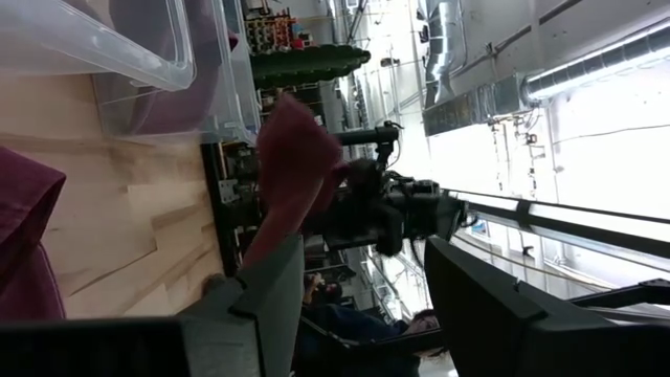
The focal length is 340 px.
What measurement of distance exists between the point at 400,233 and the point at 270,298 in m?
0.393

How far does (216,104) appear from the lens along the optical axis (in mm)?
346

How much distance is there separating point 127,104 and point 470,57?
402.4 cm

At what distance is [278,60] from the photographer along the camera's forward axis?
69.7 cm

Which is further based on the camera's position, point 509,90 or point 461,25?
point 461,25

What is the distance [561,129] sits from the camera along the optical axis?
2.649 metres

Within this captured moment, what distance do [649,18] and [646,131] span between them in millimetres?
654

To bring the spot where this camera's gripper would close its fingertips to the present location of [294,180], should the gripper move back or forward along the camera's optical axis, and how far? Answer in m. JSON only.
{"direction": "forward", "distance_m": 0.203}

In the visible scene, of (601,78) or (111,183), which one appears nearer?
(111,183)

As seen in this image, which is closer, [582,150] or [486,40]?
[582,150]

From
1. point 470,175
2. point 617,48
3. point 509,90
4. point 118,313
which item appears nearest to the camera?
point 118,313

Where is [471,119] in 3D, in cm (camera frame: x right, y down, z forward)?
(125.0, -67.4, 316.3)

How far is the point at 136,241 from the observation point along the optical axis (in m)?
0.331

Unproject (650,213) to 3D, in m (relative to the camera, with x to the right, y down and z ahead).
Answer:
(1.960, 0.133, 2.103)

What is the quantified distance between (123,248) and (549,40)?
326.6 centimetres

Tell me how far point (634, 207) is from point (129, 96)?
2841mm

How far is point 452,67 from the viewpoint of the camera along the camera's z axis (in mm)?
4060

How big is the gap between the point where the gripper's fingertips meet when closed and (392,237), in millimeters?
346

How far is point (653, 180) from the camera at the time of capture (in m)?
2.058

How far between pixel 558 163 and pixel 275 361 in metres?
3.197

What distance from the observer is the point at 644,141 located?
2083mm

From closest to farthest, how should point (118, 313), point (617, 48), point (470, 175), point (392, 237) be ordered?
point (118, 313) → point (392, 237) → point (617, 48) → point (470, 175)

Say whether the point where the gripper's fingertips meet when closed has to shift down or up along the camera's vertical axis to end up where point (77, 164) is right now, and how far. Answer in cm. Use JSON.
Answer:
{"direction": "up", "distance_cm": 4.1}

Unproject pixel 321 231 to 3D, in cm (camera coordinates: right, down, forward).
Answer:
(-2.2, 5.4, 46.2)

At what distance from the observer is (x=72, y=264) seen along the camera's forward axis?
0.249 meters

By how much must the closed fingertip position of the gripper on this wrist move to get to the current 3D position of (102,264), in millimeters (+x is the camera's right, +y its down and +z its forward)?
(-206, 41, 169)

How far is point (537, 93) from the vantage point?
2442mm
